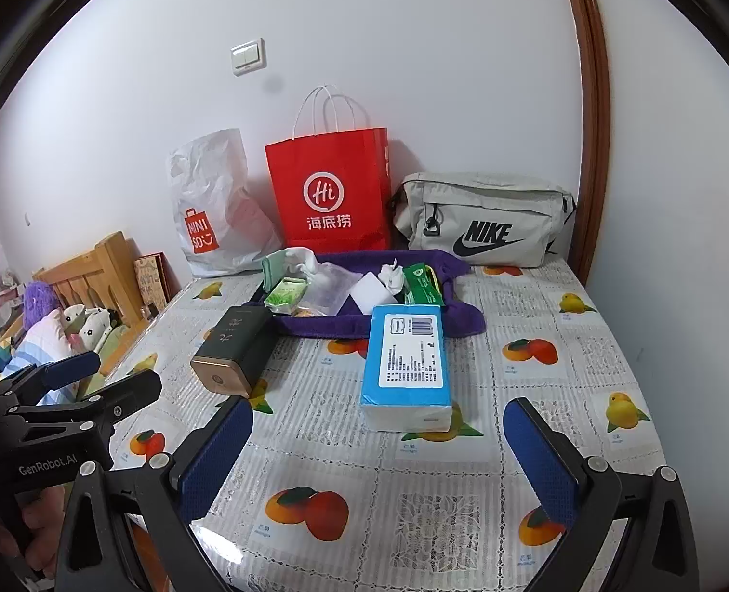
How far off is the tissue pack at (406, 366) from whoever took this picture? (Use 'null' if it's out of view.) Its depth is about 11.8 inches.
